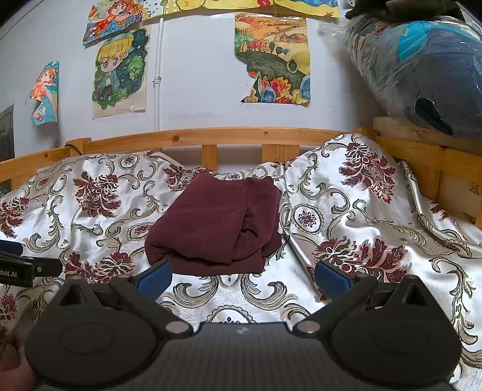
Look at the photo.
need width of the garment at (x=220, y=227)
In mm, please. 194 mm
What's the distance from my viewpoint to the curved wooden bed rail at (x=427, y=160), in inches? 14.9 in
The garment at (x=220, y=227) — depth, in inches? 12.7 in
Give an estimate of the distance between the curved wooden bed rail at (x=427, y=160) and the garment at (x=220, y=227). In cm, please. 48.1 cm
